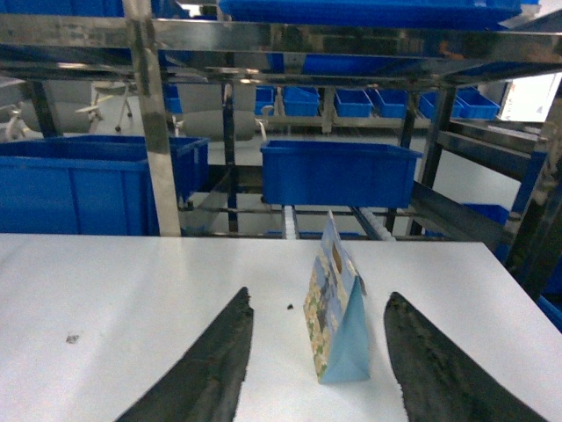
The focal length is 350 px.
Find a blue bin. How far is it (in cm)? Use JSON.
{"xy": [305, 171], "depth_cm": 102.0}
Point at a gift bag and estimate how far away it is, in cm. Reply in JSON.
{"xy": [335, 309], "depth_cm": 36.8}
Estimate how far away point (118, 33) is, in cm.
48.1
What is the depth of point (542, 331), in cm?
46.2
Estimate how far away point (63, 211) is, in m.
0.686
